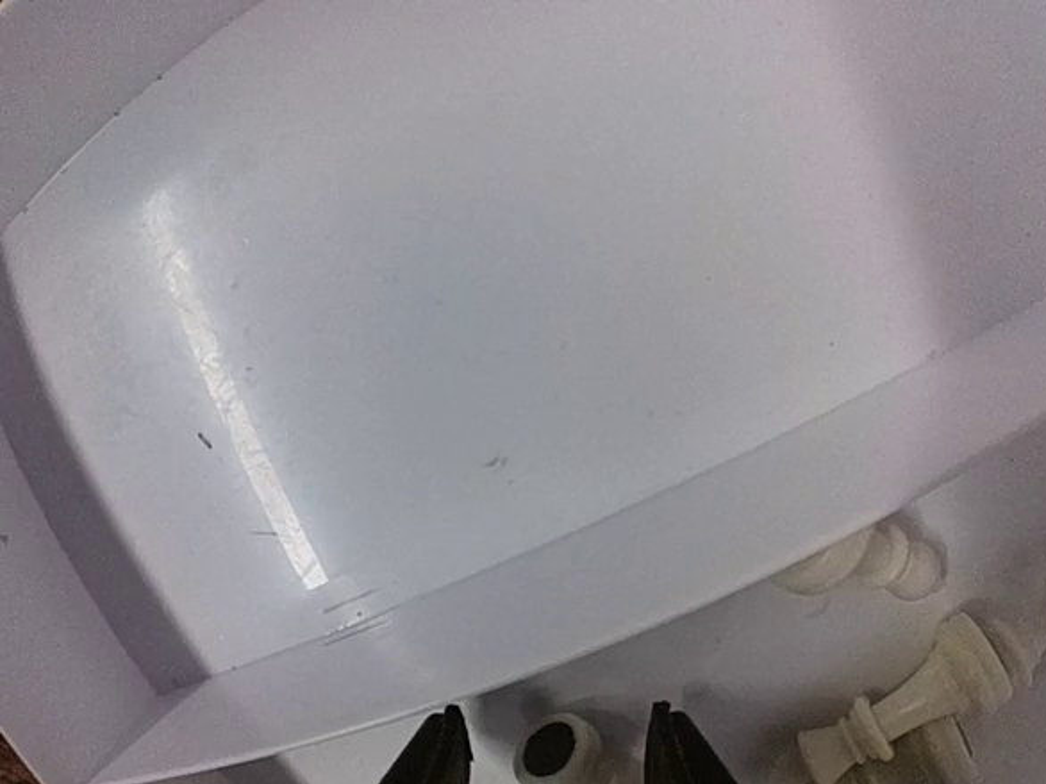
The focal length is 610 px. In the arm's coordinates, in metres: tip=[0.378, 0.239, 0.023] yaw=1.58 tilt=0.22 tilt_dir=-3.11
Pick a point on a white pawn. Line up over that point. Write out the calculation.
White pawn: pixel (879, 554)
Spot straight below the gripper: (557, 728)
Offset right in the image ≈ 0.052 m
Offset up in the image ≈ 0.033 m
Image right, in the arm's axes = (cos(yaw), sin(yaw)) = (cos(1.58), sin(1.58)) = (-0.009, 1.000)
Image up, in the arm's axes = (-sin(yaw), cos(yaw)) = (-1.000, -0.009)
Move = offset right × image right + offset up × image up = 0.052 × (-0.009, 1.000) + 0.033 × (-1.000, -0.009) = (-0.033, 0.052) m
New position = tip + move = (0.378, 0.239) + (-0.033, 0.052) = (0.345, 0.291) m
Distance to move = √((-0.033)² + 0.052²) = 0.062 m
Lined up to begin with (within 0.02 m)? 0.062 ≥ 0.02, so no
